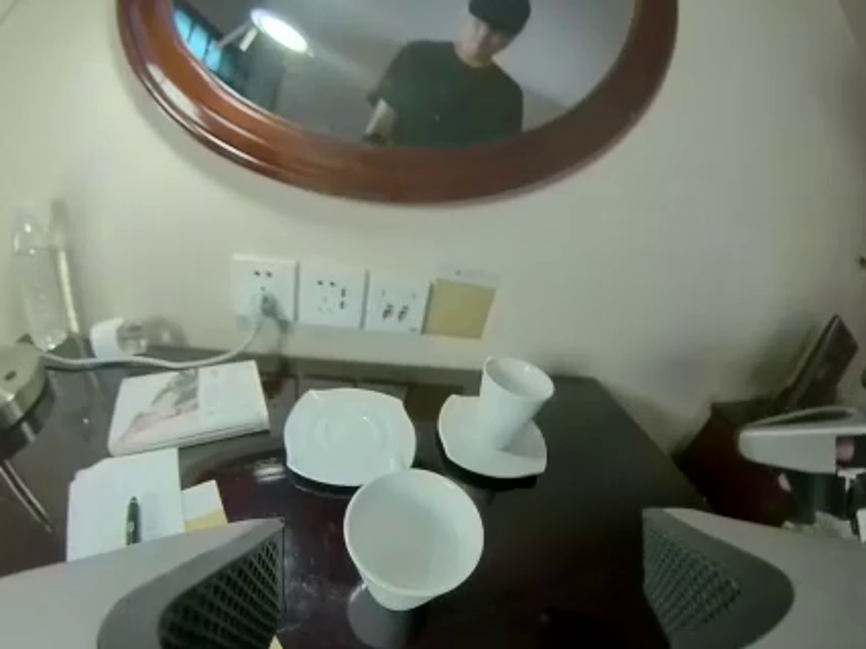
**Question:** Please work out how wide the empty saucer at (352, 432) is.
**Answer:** Approximately 0.142 m.

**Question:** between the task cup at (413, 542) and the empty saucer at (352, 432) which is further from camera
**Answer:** Farther: the empty saucer

